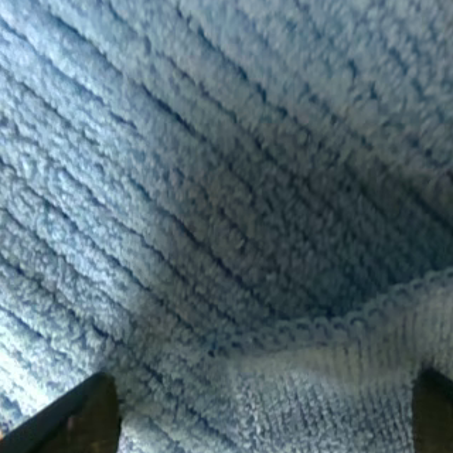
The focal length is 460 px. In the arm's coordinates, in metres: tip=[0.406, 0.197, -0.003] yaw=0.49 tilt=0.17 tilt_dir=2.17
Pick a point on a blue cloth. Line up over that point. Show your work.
Blue cloth: pixel (193, 190)
Where the gripper would land: (259, 392)
Offset right in the image ≈ -0.012 m
Offset up in the image ≈ 0.045 m
Image right, in the arm's axes = (cos(yaw), sin(yaw)) = (cos(0.49), sin(0.49)) = (0.882, 0.471)
Image up, in the arm's axes = (-sin(yaw), cos(yaw)) = (-0.471, 0.882)
Move = offset right * image right + offset up * image up = -0.012 * (0.882, 0.471) + 0.045 * (-0.471, 0.882) = (-0.032, 0.034) m
Goal = tip + move = (0.406, 0.197) + (-0.032, 0.034) = (0.374, 0.231) m
Length of the move = sqrt((-0.032)^2 + 0.034^2) = 0.047 m
Lined up before the move (within 0.02 m)? 0.047 >= 0.02, so no
